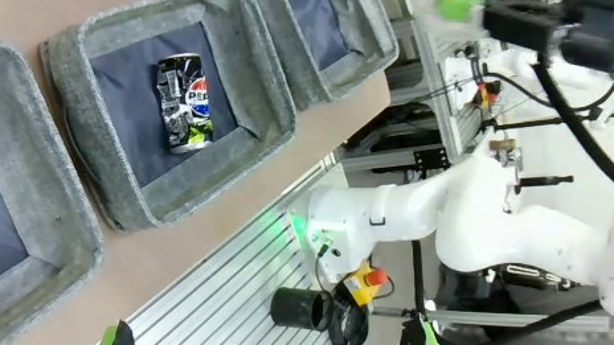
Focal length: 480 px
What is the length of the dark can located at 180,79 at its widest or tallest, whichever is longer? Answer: 11 centimeters or so.
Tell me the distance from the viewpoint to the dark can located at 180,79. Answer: It's roughly 54 centimeters from the lens.
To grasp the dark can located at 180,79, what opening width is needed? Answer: The dark can located at 180,79: about 5 centimeters.
